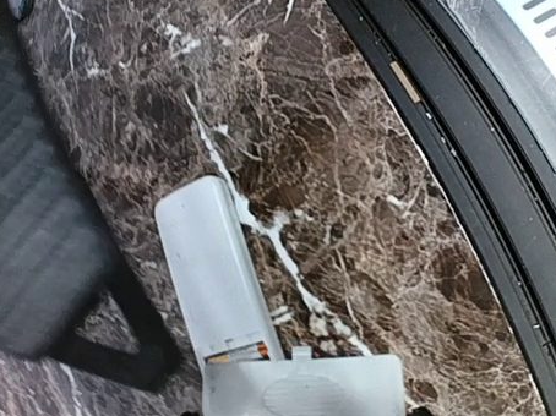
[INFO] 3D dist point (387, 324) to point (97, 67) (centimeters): 31.6
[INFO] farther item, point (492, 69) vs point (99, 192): point (99, 192)
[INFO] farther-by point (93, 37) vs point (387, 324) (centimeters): 13.0
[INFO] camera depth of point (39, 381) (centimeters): 34.0
